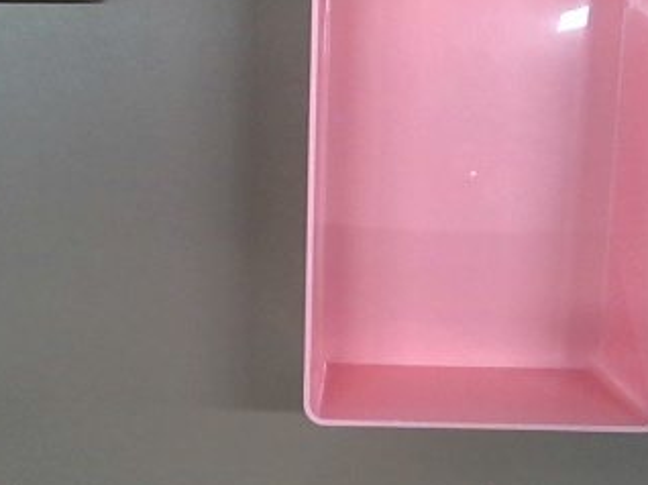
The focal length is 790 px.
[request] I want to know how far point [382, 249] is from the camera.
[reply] It's about 61.1cm away.
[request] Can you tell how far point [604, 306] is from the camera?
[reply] Roughly 61.7cm.
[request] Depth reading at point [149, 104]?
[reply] Roughly 59.0cm.
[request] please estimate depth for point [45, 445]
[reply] About 63.3cm from the camera.
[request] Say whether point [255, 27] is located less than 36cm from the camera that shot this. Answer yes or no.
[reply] No
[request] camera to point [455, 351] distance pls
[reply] Looks like 62.5cm.
